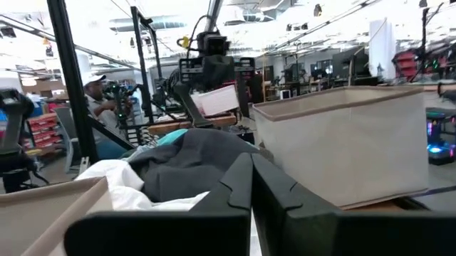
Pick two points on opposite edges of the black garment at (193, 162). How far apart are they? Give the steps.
True size ≈ 18.9 cm
Edge pixels: (143, 187), (241, 139)
Size in pixels = √((241 − 143)² + (187 − 139)²) = 109 px
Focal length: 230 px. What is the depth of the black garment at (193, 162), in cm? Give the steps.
Depth = focal length × true size ÷ size in pixels = 230 × 18.9 ÷ 109 = 39.9 cm
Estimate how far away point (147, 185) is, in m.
0.354
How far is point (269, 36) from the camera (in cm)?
552.0
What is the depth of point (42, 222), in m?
0.174
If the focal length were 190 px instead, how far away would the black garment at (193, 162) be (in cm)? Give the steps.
Depth = focal length × true size ÷ size in pixels = 190 × 18.9 ÷ 109 = 32.9 cm
